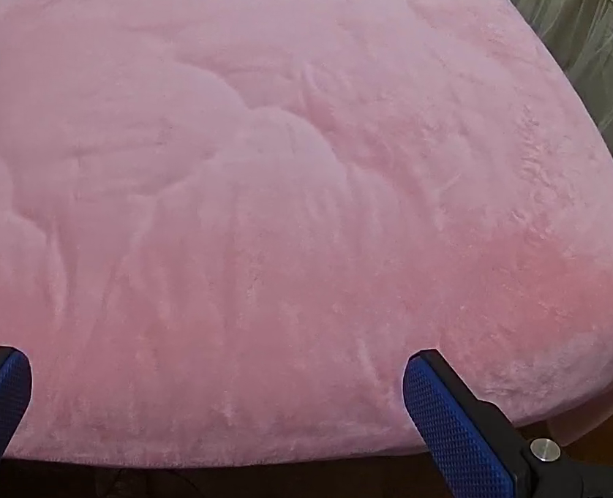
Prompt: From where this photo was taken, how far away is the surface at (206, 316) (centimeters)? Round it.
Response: Its depth is about 51 centimeters.

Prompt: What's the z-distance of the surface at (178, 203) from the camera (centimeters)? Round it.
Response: Depth: 58 centimeters.

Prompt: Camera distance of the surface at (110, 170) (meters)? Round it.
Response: Looks like 0.60 meters.

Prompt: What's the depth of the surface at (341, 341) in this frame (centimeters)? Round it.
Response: Depth: 50 centimeters.

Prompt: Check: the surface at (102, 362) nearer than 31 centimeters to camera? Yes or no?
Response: no

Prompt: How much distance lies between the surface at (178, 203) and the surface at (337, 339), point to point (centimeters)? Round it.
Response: The distance is about 27 centimeters.

